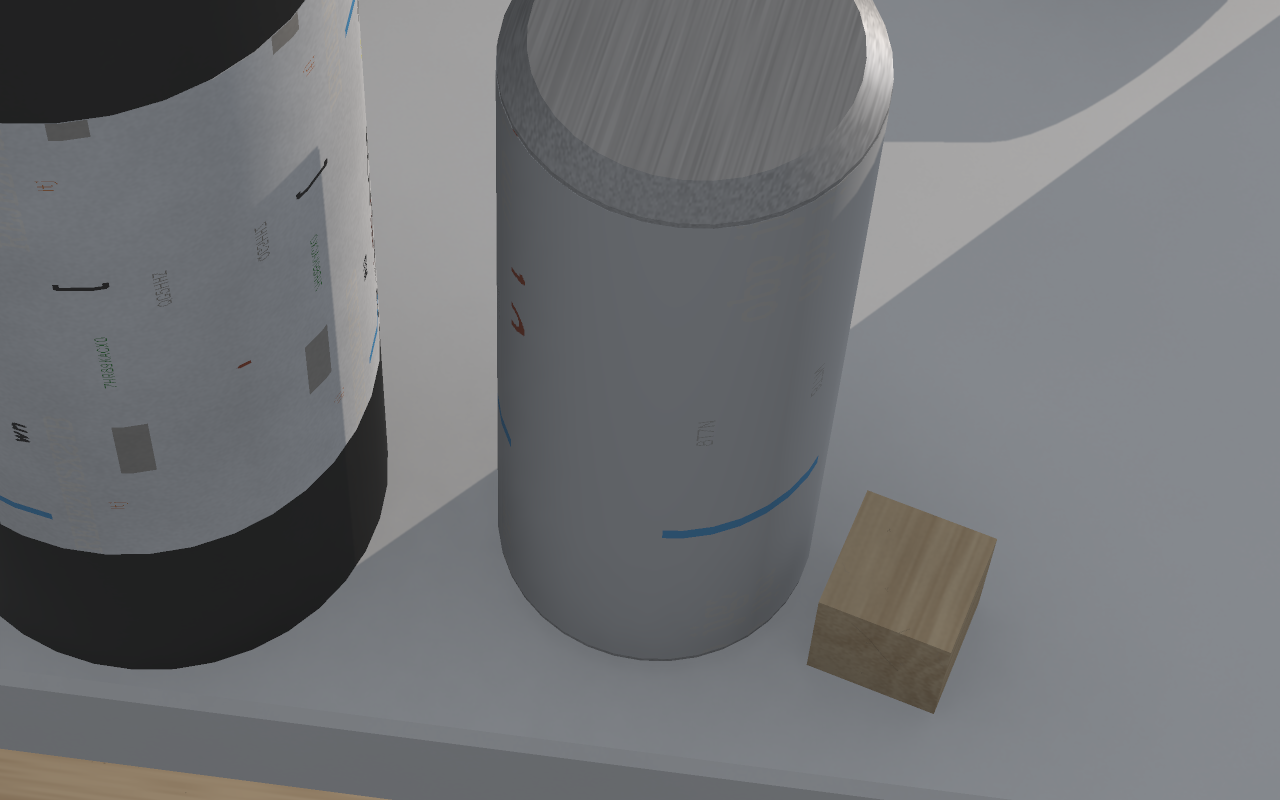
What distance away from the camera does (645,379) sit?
418 millimetres

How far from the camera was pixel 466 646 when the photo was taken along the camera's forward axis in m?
0.497

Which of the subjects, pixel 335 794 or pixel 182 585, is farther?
pixel 335 794

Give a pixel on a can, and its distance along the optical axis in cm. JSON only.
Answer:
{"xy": [675, 301], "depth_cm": 40.0}

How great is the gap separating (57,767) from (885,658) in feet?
3.186

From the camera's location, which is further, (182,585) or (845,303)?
(182,585)

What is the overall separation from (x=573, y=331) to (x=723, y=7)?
0.050m

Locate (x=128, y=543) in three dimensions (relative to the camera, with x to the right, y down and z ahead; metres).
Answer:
(-0.078, 0.022, 0.456)

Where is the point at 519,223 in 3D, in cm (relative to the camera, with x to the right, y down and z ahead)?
(-1.6, -2.4, 40.8)

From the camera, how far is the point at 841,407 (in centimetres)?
52.4

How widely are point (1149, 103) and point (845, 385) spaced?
0.285 ft

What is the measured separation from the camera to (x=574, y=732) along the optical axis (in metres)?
0.490

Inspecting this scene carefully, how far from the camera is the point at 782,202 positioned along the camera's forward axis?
386mm

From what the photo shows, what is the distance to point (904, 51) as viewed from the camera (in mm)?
566

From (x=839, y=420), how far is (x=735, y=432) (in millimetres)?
93

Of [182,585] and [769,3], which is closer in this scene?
[769,3]

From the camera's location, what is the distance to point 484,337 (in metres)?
0.529

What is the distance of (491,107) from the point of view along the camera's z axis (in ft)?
1.821
